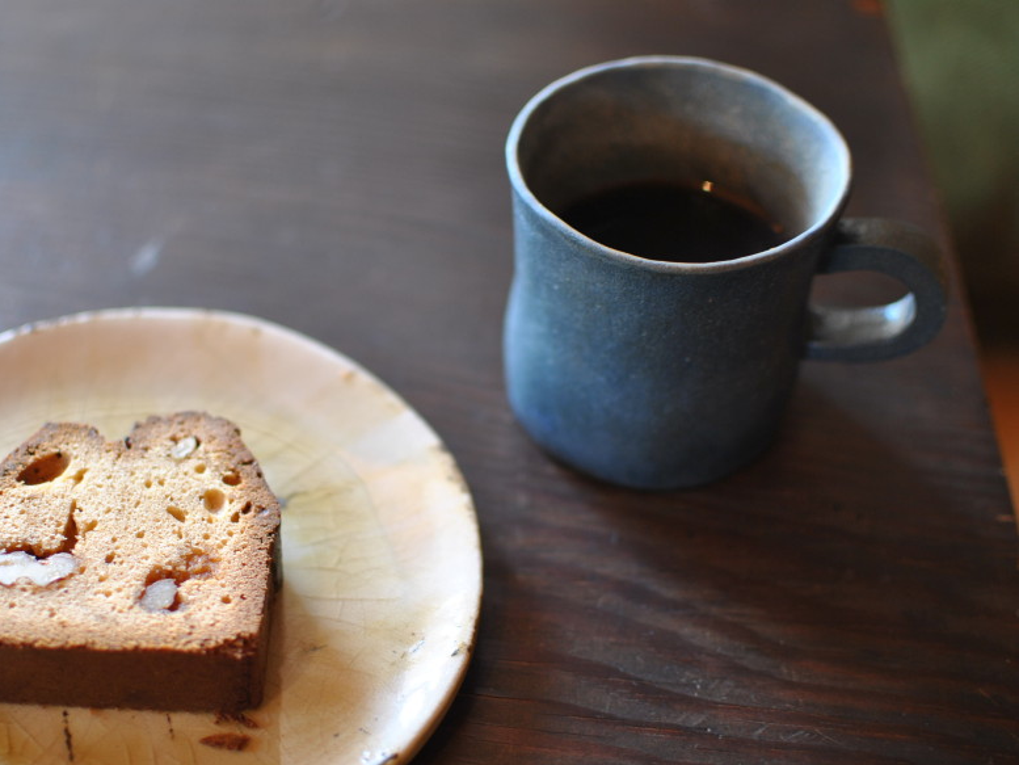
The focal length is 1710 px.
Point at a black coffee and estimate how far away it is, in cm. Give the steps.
Pixel: (674, 221)
Endpoints: (561, 215), (787, 236)
Span in pixels = √((787 - 561)² + (236 - 215)²) = 227 px
Real span ≈ 5.6 cm
Depth = focal length · real span / span in pixels = 1710 · 5.6 / 227 = 42.2 cm
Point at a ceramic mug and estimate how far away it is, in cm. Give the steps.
Pixel: (685, 320)
Endpoints: (614, 482), (752, 72)
Span in pixels = √((752 - 614)² + (482 - 72)²) = 433 px
Real span ≈ 10.5 cm
Depth = focal length · real span / span in pixels = 1710 · 10.5 / 433 = 41.5 cm
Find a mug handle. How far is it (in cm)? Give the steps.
Pixel: (880, 319)
Endpoints: (845, 361), (914, 227)
Span in pixels = √((914 - 845)² + (361 - 227)²) = 151 px
Real span ≈ 3.6 cm
Depth = focal length · real span / span in pixels = 1710 · 3.6 / 151 = 40.8 cm
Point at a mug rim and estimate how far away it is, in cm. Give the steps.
Pixel: (681, 63)
Endpoints: (508, 137), (851, 179)
Span in pixels = √((851 - 508)² + (179 - 137)²) = 346 px
Real span ≈ 8.2 cm
Depth = focal length · real span / span in pixels = 1710 · 8.2 / 346 = 40.5 cm
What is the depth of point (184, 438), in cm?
40.3
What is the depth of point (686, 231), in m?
0.42
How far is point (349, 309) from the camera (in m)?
0.47
